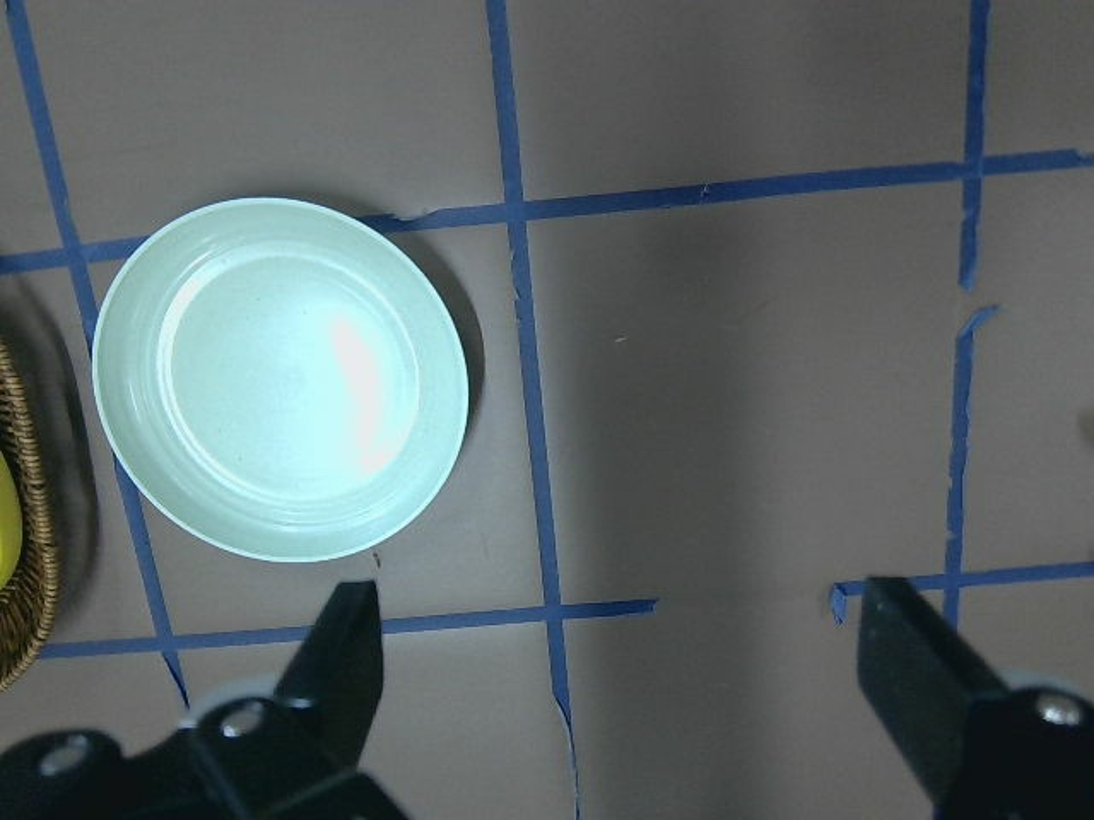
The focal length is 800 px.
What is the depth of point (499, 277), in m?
0.426
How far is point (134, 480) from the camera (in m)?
0.428
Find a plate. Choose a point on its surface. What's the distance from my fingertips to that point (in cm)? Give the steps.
Where the fingertips would meet: pixel (618, 600), depth ≈ 15.9 cm
Plate: pixel (279, 368), depth ≈ 43.5 cm
Forward = object depth − fingertip depth = 43.5 − 15.9 = 27.6 cm
Right of the fingertips ≈ -16.4 cm
Down from the fingertips ≈ -6.0 cm
Total distance = √(forward² + right² + down²) = √(27.6² + (-16.4)² + (-6.0)²) = 32.7 cm
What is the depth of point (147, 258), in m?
0.403
